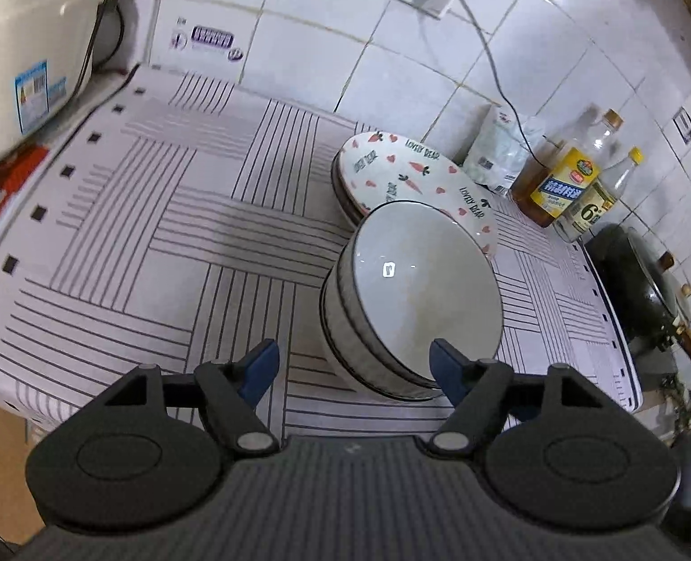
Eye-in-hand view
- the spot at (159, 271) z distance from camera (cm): 23.0
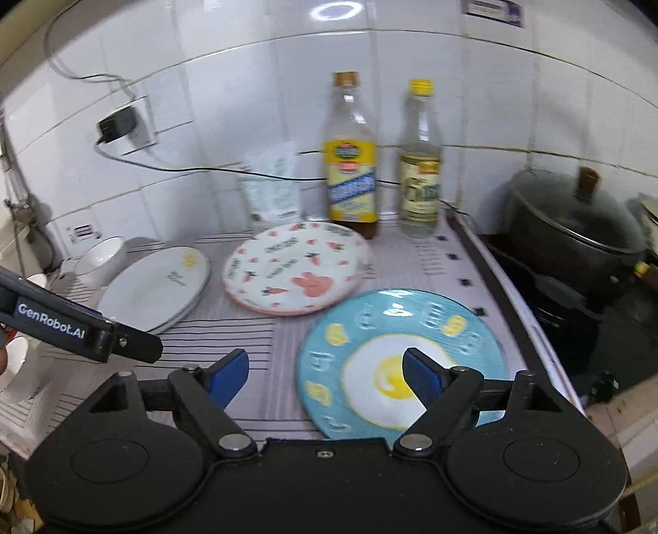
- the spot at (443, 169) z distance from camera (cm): 48.1
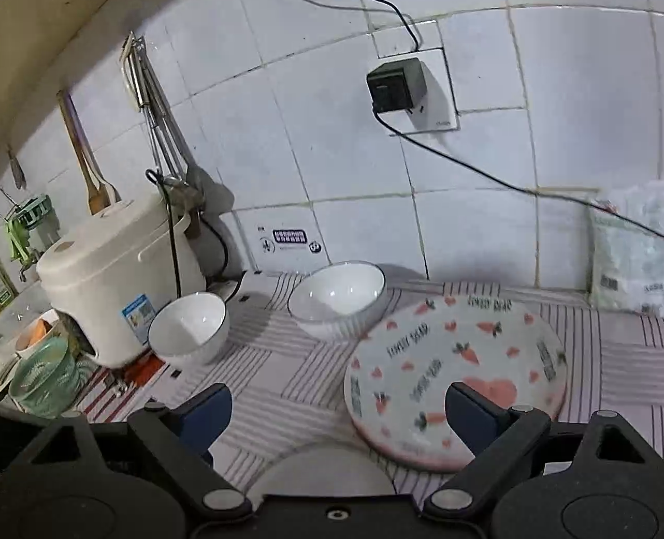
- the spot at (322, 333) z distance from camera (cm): 41.8
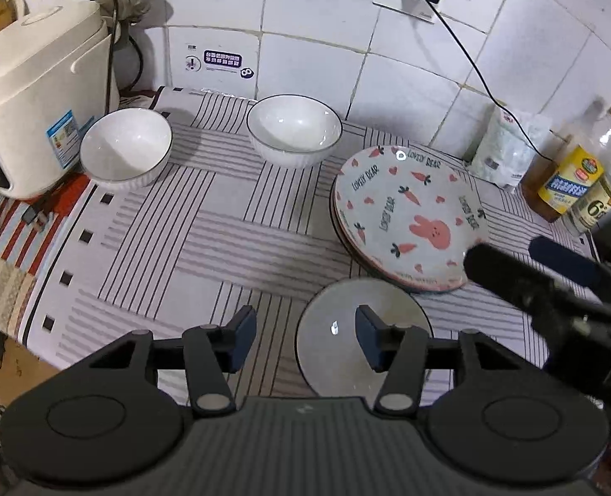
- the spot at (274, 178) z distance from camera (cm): 38.4
